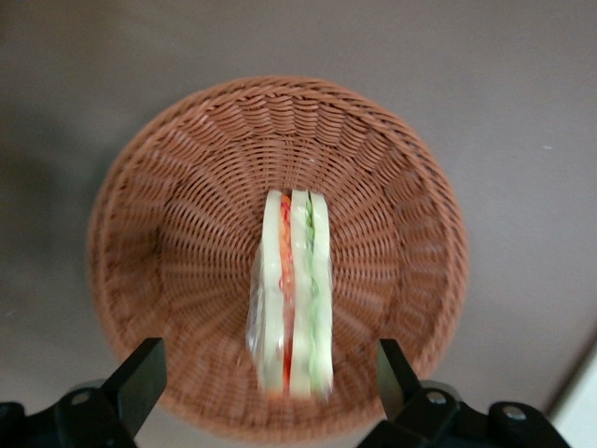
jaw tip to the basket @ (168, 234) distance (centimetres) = 19
